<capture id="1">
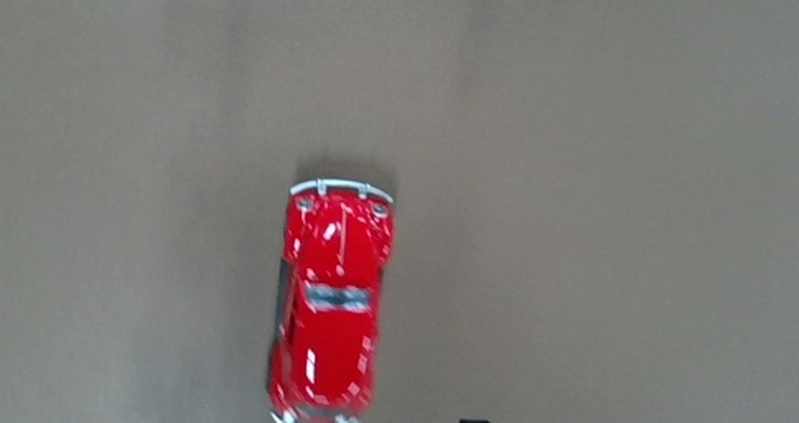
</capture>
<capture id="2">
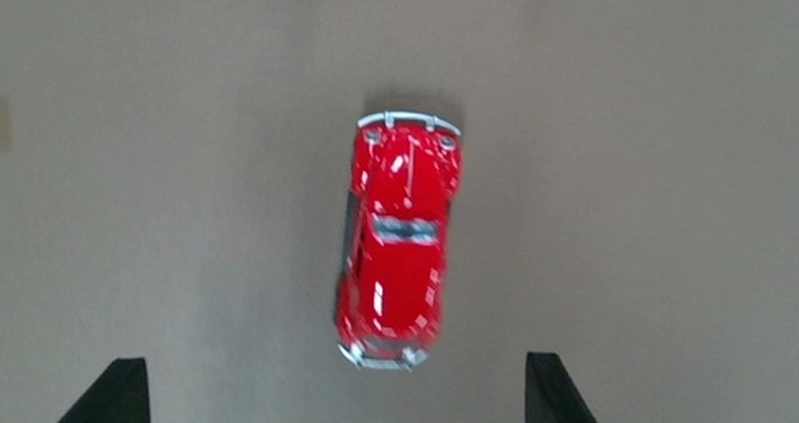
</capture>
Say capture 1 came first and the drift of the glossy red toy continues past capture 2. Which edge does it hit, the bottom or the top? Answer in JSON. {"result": "the top"}
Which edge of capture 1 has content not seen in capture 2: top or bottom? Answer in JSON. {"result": "top"}
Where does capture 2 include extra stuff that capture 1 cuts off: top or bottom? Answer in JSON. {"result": "bottom"}
